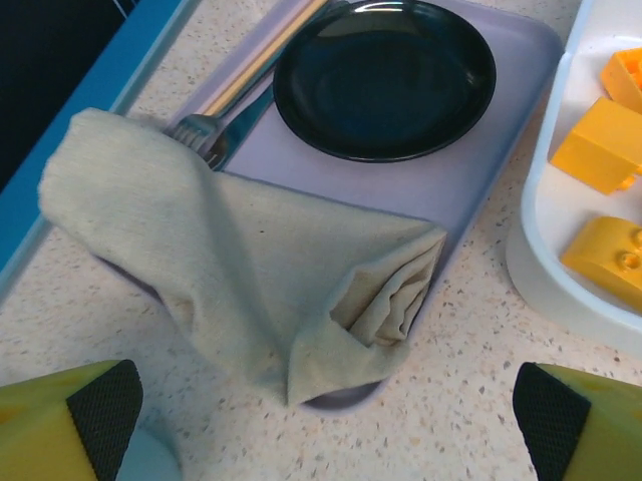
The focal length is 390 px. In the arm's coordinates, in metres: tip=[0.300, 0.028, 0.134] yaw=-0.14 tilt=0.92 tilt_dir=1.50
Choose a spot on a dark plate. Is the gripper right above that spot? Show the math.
Dark plate: at (386, 76)
Spot straight below the gripper: (349, 406)
Gap right in the picture ≈ 0.032 m
Gap up in the picture ≈ 0.216 m
Picture right, in the arm's axes = (cos(yaw), sin(yaw)) = (cos(-0.14), sin(-0.14)) = (0.990, -0.140)
Picture up, in the arm's axes = (-sin(yaw), cos(yaw)) = (0.140, 0.990)
Move = gap right × picture right + gap up × picture up = 0.032 × (0.990, -0.140) + 0.216 × (0.140, 0.990) = (0.062, 0.209) m
Target = tip + move = (0.300, 0.028) + (0.062, 0.209) = (0.362, 0.237) m
Length of the move = √(0.062² + 0.209²) = 0.218 m
Lined up (within 0.02 m)? 0.218 ≥ 0.02, so no
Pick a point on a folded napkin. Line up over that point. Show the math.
Folded napkin: at (231, 280)
Spot straight below the gripper: (349, 406)
Gap right in the picture ≈ -0.058 m
Gap up in the picture ≈ 0.059 m
Picture right, in the arm's axes = (cos(yaw), sin(yaw)) = (cos(-0.14), sin(-0.14)) = (0.990, -0.140)
Picture up, in the arm's axes = (-sin(yaw), cos(yaw)) = (0.140, 0.990)
Move = gap right × picture right + gap up × picture up = -0.058 × (0.990, -0.140) + 0.059 × (0.140, 0.990) = (-0.049, 0.067) m
Target = tip + move = (0.300, 0.028) + (-0.049, 0.067) = (0.251, 0.095) m
Length of the move = √((-0.049)² + 0.067²) = 0.083 m
Already lined up (within 0.02 m)? 0.083 ≥ 0.02, so no
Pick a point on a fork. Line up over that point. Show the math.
Fork: at (197, 131)
Spot straight below the gripper: (349, 406)
Gap right in the picture ≈ -0.104 m
Gap up in the picture ≈ 0.179 m
Picture right, in the arm's axes = (cos(yaw), sin(yaw)) = (cos(-0.14), sin(-0.14)) = (0.990, -0.140)
Picture up, in the arm's axes = (-sin(yaw), cos(yaw)) = (0.140, 0.990)
Move = gap right × picture right + gap up × picture up = -0.104 × (0.990, -0.140) + 0.179 × (0.140, 0.990) = (-0.078, 0.192) m
Target = tip + move = (0.300, 0.028) + (-0.078, 0.192) = (0.222, 0.220) m
Length of the move = √((-0.078)² + 0.192²) = 0.207 m
Already lined up (within 0.02 m)? 0.207 ≥ 0.02, so no
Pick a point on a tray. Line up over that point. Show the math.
Tray: at (512, 60)
Spot straight below the gripper: (349, 406)
Gap right in the picture ≈ 0.123 m
Gap up in the picture ≈ 0.230 m
Picture right, in the arm's axes = (cos(yaw), sin(yaw)) = (cos(-0.14), sin(-0.14)) = (0.990, -0.140)
Picture up, in the arm's axes = (-sin(yaw), cos(yaw)) = (0.140, 0.990)
Move = gap right × picture right + gap up × picture up = 0.123 × (0.990, -0.140) + 0.230 × (0.140, 0.990) = (0.154, 0.210) m
Target = tip + move = (0.300, 0.028) + (0.154, 0.210) = (0.454, 0.238) m
Length of the move = √(0.154² + 0.210²) = 0.260 m
Already lined up (within 0.02 m)? 0.260 ≥ 0.02, so no
